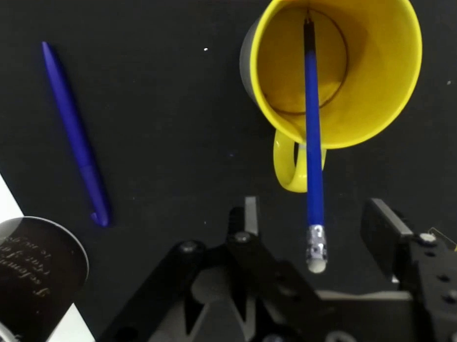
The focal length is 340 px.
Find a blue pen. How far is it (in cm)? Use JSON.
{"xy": [81, 149], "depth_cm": 25.0}
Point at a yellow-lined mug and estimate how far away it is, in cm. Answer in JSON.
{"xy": [368, 35], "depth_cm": 19.7}
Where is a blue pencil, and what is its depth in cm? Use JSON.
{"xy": [317, 248], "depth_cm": 13.3}
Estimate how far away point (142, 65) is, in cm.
24.0
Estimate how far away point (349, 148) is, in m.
0.272
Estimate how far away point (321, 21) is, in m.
0.229
